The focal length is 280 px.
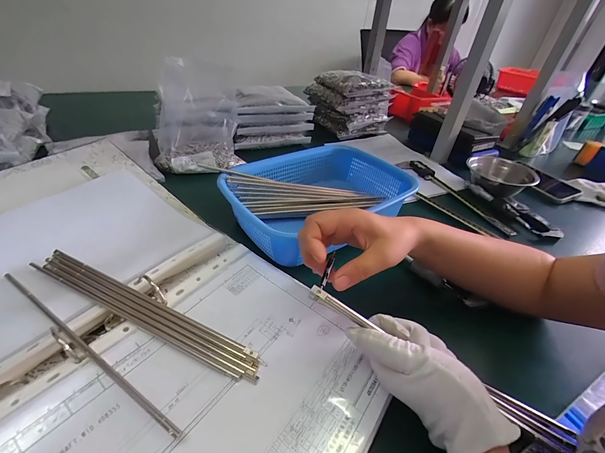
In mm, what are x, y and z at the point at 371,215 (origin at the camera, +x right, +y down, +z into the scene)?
(67, -11, 271)

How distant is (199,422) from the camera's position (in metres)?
0.219

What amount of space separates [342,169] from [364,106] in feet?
0.895

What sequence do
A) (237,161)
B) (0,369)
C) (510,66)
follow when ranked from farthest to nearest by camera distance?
1. (510,66)
2. (237,161)
3. (0,369)

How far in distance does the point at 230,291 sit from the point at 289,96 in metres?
0.508

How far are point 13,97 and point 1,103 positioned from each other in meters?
0.023

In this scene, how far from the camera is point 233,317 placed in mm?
291

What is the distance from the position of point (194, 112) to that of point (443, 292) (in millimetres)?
539

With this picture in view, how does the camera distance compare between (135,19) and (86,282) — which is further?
(135,19)

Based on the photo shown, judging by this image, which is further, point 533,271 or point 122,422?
point 533,271

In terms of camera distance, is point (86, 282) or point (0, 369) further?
point (86, 282)

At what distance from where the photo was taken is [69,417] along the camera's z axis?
0.702 feet

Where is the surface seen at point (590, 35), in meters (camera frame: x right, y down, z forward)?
(1.580, -1.050, 1.550)

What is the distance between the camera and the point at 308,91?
2.702ft

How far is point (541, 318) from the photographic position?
1.061 ft

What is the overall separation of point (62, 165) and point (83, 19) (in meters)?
1.365

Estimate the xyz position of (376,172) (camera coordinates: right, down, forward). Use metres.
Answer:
(0.136, -0.099, 0.521)

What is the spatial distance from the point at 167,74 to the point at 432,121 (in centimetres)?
59.5

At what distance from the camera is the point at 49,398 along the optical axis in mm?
219

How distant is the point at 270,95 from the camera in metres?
0.646

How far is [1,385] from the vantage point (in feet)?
0.747

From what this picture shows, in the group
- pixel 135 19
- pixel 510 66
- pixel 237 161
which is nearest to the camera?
pixel 237 161

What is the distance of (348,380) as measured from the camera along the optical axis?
249mm
